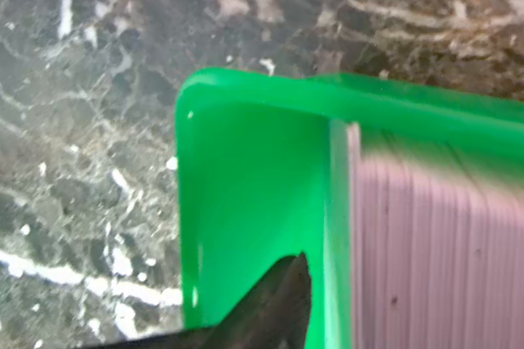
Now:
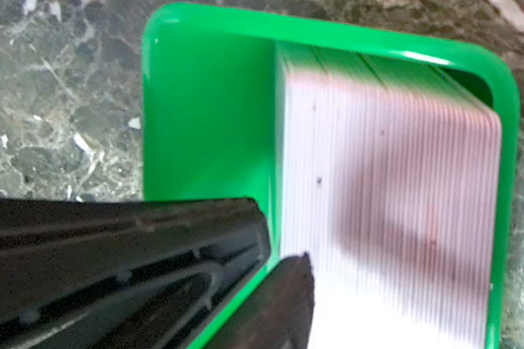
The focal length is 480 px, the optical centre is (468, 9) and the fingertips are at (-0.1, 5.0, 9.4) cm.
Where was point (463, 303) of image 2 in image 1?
out of view
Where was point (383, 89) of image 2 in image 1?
[479, 196]
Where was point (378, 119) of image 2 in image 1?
[473, 235]
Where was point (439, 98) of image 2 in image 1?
out of view
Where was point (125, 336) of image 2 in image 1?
out of view
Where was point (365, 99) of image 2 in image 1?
[455, 207]
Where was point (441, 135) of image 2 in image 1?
out of view
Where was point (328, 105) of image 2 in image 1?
[405, 210]
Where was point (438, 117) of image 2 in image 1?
out of view
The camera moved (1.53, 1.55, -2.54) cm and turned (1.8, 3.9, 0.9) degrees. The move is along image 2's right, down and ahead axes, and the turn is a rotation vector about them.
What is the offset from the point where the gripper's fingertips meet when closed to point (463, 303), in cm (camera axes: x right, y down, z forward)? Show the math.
Same point in image 1: out of view, so can't triangulate
Estimated depth ≈ 9.7 cm
Right of the camera ≈ -0.1 cm
Down from the camera ≈ 5.6 cm
Offset = (right, down, depth) − fingertips = (-0.1, 5.6, 9.7) − (-0.1, 5.0, 9.4) = (0.0, 0.6, 0.3) cm
Between the fingers? yes
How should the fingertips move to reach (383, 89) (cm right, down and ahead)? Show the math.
Same point in image 1: (479, 196)
Lens distortion: small
Corrected for the turn = (479, 196) rotated by (-1.8, -3.9, -0.9) degrees = (449, 214)
Parallax in y = 214 − 89 = 125 px
Pixels from centre = 214 − 9 = 205 px
Depth = (focal length × move down − pixels from centre × move ahead) ÷ parallax = (480 × 1.55 − 205 × (-2.54)) ÷ 125 = (744 − (-520.7)) ÷ 125 = 1264.7 ÷ 125 = 10.1 cm
Right of the camera = (x − centre x) × depth ÷ focal length = (383 − 468) × 10.1 ÷ 480 = -1.8 cm
Down from the camera = (y − centre y) × depth ÷ focal length = (89 − 9) × 10.1 ÷ 480 = 1.7 cm
Offset = (right, down, depth) − fingertips = (-1.8, 1.7, 10.1) − (-0.1, 5.0, 9.4) = (-1.7, -3.3, 0.7) cm
Between the fingers? no
